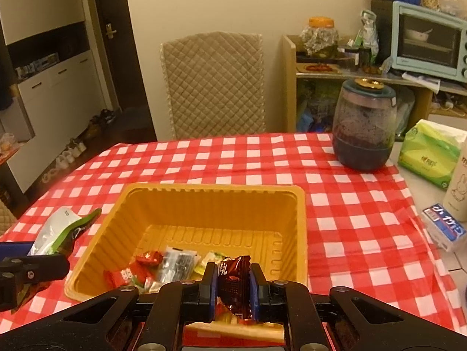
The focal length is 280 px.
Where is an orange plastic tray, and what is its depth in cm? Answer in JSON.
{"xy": [302, 229], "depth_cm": 31.4}
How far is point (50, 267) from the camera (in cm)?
15.5
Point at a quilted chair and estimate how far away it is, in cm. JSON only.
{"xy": [213, 84], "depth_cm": 109.7}
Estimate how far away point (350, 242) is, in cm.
37.0
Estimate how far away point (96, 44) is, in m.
2.427
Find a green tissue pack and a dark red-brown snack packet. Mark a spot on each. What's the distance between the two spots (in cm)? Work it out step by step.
Green tissue pack: at (430, 155), depth ≈ 44.3 cm
Dark red-brown snack packet: at (233, 277), depth ≈ 12.3 cm
Gap in the image plane ≈ 41.2 cm
Depth gap = 44.3 - 12.3 = 32.0 cm
Distance = √(gap in the image plane² + depth gap²) = √(41.2² + 32.0²) = 52.2 cm
